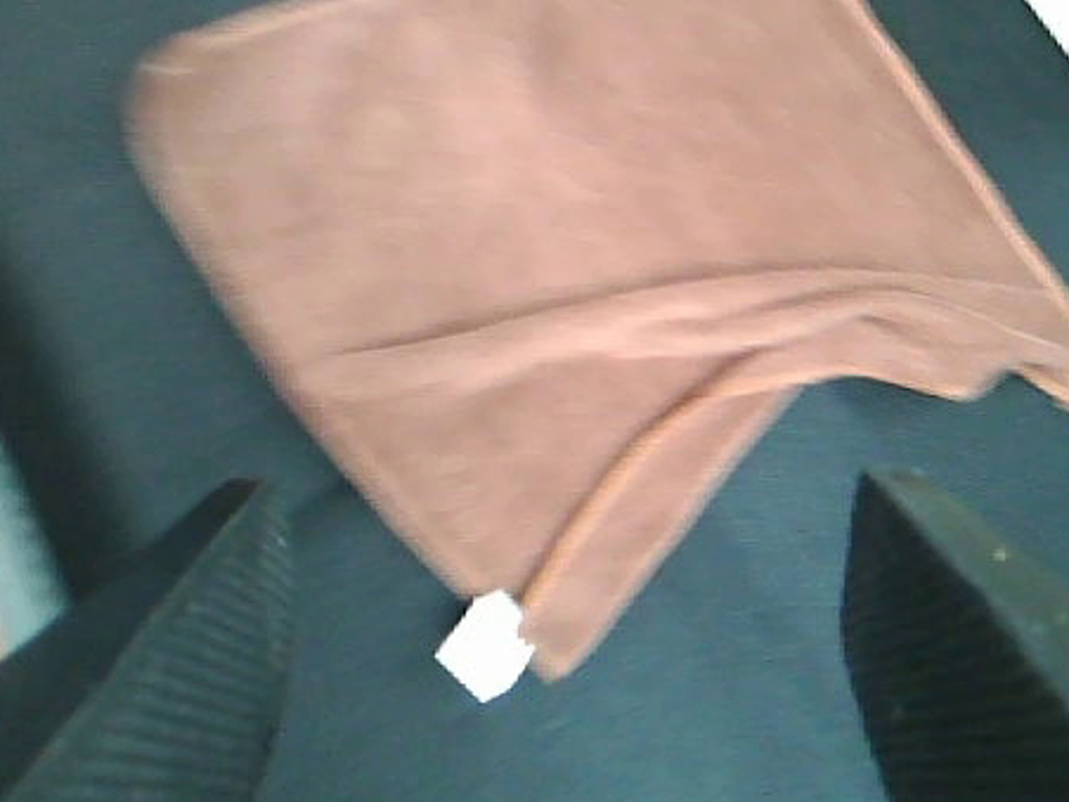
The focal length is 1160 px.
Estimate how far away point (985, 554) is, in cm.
9.8
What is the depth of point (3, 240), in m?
0.47
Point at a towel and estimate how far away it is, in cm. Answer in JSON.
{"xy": [571, 209], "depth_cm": 51.0}
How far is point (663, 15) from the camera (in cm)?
54.7
